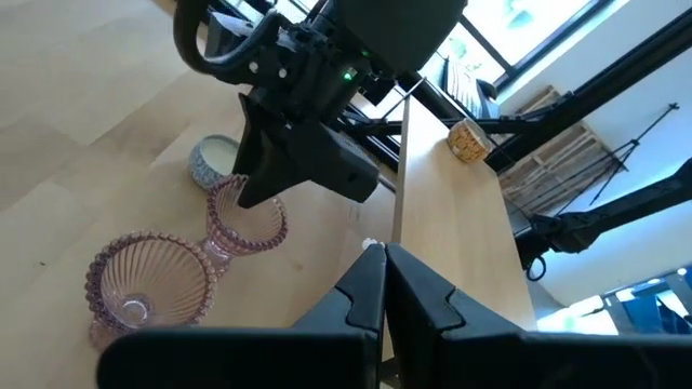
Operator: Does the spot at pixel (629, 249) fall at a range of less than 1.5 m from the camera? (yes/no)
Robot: No.
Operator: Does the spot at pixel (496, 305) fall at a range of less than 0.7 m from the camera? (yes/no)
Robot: Yes.
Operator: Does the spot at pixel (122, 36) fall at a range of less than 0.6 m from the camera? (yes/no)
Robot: Yes.
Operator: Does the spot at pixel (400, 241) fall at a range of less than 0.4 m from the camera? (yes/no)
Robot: Yes.
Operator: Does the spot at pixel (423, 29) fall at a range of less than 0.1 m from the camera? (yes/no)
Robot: No.
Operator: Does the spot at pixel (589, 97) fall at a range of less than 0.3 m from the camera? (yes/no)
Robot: No.
